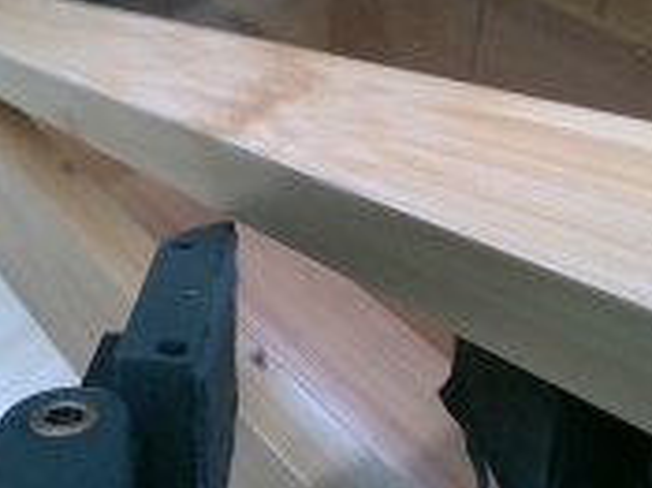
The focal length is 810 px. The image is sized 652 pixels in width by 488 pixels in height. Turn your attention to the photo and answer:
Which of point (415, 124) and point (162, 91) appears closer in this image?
point (415, 124)

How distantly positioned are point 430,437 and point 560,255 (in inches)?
5.75

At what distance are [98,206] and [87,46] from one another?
0.112 feet

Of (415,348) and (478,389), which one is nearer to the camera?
(478,389)

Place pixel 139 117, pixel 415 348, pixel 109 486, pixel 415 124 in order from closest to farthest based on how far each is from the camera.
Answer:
pixel 109 486, pixel 415 124, pixel 139 117, pixel 415 348

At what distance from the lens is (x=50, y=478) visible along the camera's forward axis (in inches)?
2.46

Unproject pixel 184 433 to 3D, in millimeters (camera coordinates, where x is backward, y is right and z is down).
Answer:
(-77, -14, 18)

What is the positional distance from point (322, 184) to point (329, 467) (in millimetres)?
44

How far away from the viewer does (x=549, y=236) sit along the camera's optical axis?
0.242 ft

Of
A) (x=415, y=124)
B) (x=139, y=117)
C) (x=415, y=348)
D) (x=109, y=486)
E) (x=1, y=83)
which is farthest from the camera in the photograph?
(x=415, y=348)

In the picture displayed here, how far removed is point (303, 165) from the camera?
0.090 m

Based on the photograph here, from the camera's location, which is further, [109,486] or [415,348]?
[415,348]

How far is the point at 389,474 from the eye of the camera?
0.110 meters

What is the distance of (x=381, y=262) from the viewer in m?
0.087

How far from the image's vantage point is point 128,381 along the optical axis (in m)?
0.077

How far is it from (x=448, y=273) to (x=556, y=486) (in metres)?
0.024

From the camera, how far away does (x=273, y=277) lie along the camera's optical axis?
0.249 m

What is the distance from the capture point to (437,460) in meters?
0.204

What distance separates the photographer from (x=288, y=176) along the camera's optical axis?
9.1cm

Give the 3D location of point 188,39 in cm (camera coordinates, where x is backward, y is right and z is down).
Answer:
(-14.7, -2.5, -3.8)

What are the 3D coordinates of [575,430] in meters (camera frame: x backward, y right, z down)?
(-0.079, 0.024, 0.018)

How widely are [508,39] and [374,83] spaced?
0.157 meters

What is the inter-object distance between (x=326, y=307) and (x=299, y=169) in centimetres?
15.4
